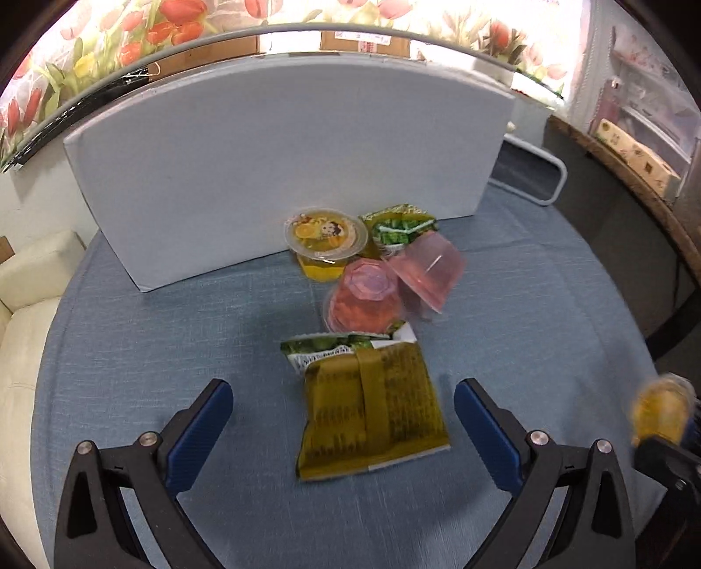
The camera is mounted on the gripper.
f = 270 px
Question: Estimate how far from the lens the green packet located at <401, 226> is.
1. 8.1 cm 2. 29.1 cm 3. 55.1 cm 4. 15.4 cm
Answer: 4.

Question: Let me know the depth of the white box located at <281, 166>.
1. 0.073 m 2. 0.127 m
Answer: 2.

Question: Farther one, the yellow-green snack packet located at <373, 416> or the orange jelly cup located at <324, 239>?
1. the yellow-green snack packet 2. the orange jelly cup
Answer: 2.

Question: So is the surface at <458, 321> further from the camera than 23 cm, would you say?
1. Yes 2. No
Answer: 2.

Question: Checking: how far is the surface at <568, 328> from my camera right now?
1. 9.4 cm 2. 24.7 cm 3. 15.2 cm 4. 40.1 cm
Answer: 3.

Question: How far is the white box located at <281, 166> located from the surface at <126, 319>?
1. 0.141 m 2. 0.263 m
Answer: 1.

